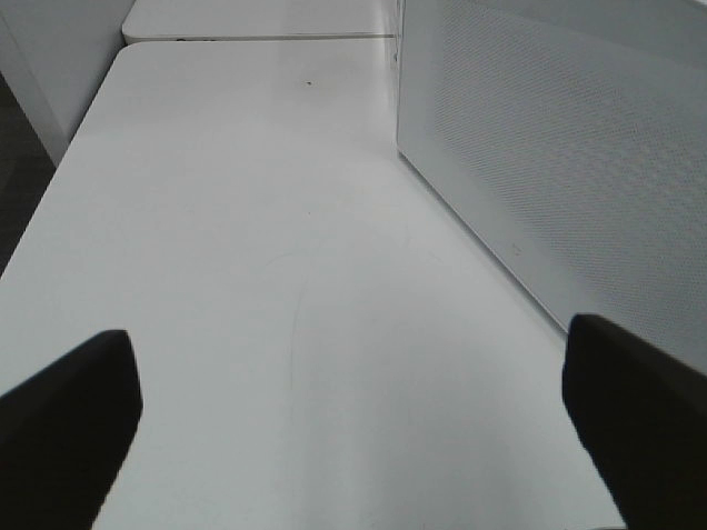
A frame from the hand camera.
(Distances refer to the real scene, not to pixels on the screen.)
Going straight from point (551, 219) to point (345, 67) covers 37.5 centimeters.
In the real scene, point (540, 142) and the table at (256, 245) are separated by 24.9 centimeters, point to point.
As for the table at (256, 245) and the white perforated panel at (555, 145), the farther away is the table.
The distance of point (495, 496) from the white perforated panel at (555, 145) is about 22.2 centimeters.
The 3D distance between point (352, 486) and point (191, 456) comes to 10.7 centimeters.
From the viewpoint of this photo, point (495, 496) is 34.7 centimeters away.
